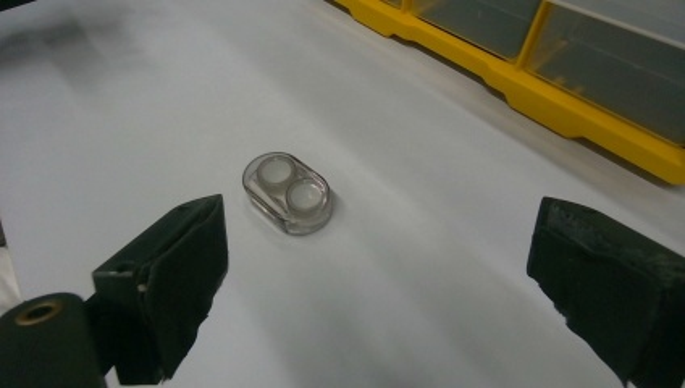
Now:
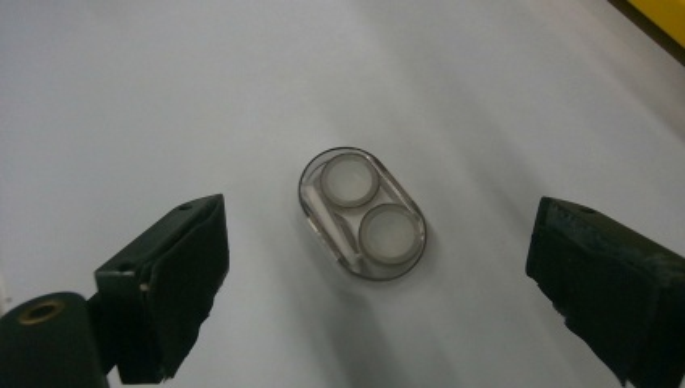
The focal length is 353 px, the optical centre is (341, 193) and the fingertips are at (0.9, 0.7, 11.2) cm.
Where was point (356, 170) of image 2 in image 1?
[280, 164]
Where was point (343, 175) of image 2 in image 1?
[272, 168]
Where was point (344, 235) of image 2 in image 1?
[276, 201]
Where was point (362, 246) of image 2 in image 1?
[289, 205]
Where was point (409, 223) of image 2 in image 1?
[316, 186]
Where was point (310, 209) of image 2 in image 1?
[253, 192]
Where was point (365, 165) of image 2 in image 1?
[286, 161]
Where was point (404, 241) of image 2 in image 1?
[315, 197]
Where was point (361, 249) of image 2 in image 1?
[288, 208]
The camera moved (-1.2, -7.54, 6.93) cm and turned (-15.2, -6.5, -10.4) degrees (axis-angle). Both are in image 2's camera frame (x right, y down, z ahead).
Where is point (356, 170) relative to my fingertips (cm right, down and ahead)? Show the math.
Match in image 1: (280, 164)
Lens distortion: small
Without the rotation = (280, 164) rotated by (15.2, 6.5, 10.4) degrees = (333, 59)
Disparity in y = 59 - 170 = -111 px
Pixels from centre = 59 - 193 = -134 px
Depth = (focal length * move down - pixels from centre * move ahead) / disparity = (353 * (-7.54) - (-134) * 6.93) / (-111) = (-2661.62 - (-928.62)) / (-111) = -1733 / (-111) = 15.6 cm
Right of the camera = (x - centre x) * depth / focal length = (356 - 341) * 15.6 / 353 = 0.7 cm
Down from the camera = (y - centre y) * depth / focal length = (170 - 193) * 15.6 / 353 = -1.0 cm
Offset = (right, down, depth) - fingertips = (0.7, -1.0, 15.6) - (0.9, 0.7, 11.2) = (-0.2, -1.7, 4.4) cm
Between the fingers? no
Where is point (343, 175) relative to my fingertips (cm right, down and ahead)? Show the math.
Match in image 1: (272, 168)
Lens distortion: small
Without the rotation = (272, 168) rotated by (15.2, 6.5, 10.4) degrees = (325, 62)
Disparity in y = 62 - 175 = -113 px
Pixels from centre = 62 - 193 = -131 px
Depth = (focal length * move down - pixels from centre * move ahead) / disparity = (353 * (-7.54) - (-131) * 6.93) / (-113) = (-2661.62 - (-907.83)) / (-113) = -1753.79 / (-113) = 15.5 cm
Right of the camera = (x - centre x) * depth / focal length = (343 - 341) * 15.5 / 353 = 0.1 cm
Down from the camera = (y - centre y) * depth / focal length = (175 - 193) * 15.5 / 353 = -0.8 cm
Offset = (right, down, depth) - fingertips = (0.1, -0.8, 15.5) - (0.9, 0.7, 11.2) = (-0.8, -1.5, 4.3) cm
Between the fingers? no
